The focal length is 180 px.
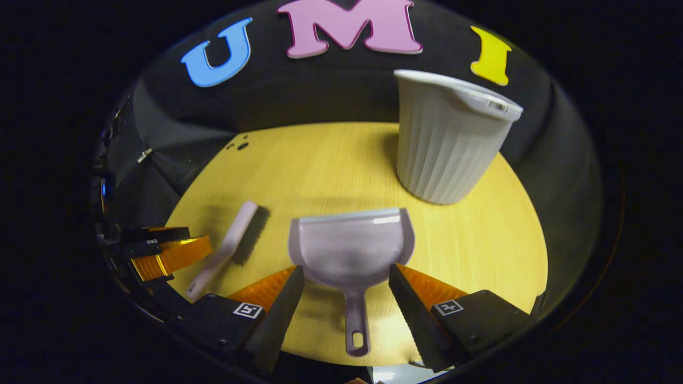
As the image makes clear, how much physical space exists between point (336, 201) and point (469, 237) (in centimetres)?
29.1

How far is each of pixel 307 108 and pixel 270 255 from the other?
0.47 metres

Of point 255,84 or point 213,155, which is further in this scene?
point 213,155

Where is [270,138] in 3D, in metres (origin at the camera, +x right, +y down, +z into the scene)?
(-0.258, -0.235, 0.540)

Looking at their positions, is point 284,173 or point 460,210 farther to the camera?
point 284,173

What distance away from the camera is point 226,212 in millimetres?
378

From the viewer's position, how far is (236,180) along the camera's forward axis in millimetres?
442

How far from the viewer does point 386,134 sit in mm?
471

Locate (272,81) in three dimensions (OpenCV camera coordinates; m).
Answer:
(-0.197, -0.366, 0.344)

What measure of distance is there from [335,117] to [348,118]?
4.1 centimetres

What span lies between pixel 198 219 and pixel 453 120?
25.05 inches

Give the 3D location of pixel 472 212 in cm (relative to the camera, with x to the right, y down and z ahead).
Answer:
(28.1, 3.9, 28.9)

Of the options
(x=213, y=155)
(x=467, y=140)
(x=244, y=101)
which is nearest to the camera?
(x=467, y=140)

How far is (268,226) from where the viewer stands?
336mm

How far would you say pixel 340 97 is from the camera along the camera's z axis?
41.1 centimetres

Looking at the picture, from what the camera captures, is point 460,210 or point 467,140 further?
point 460,210

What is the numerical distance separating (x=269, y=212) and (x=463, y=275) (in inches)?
16.80

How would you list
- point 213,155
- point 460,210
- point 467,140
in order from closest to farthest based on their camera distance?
point 467,140 → point 460,210 → point 213,155

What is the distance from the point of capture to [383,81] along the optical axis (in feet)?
1.09

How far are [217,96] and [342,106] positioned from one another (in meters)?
0.44

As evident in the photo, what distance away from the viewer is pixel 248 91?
370 mm

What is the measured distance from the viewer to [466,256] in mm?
239

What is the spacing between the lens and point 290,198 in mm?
378
